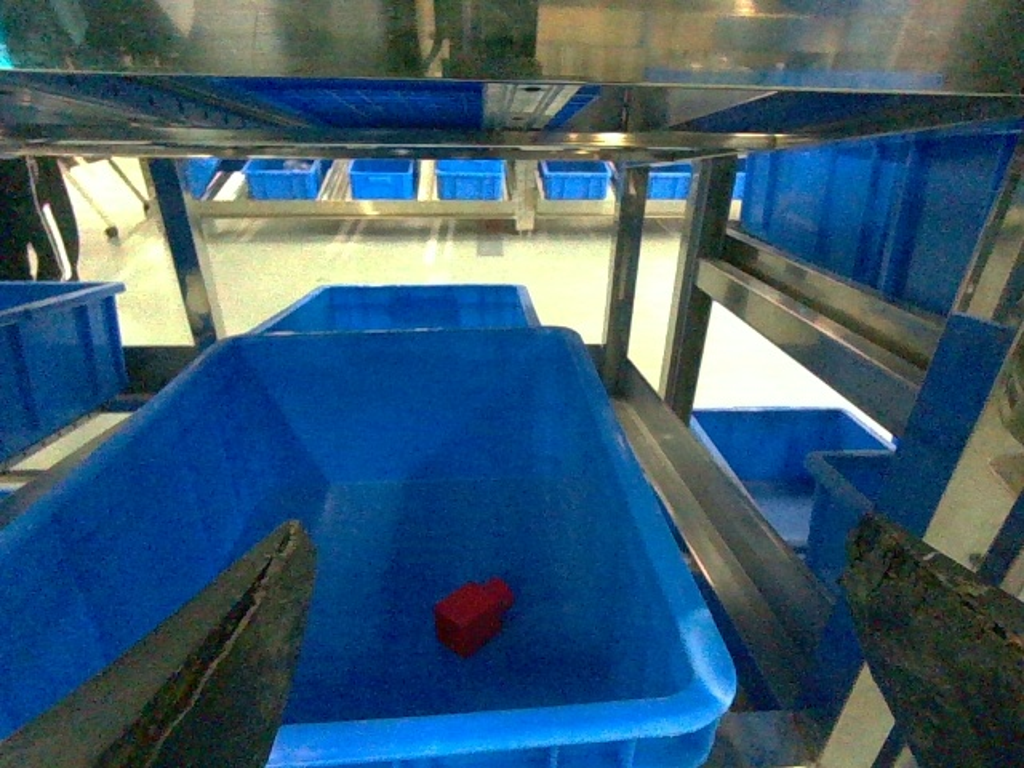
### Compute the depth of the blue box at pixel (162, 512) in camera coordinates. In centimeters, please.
About 44.7cm from the camera.

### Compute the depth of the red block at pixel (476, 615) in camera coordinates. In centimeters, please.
About 45.7cm from the camera.

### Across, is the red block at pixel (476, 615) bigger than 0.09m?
No.

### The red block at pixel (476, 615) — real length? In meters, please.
Around 0.062m, longest side.

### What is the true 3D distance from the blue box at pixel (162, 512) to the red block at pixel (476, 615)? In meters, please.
Somewhere around 0.230m.

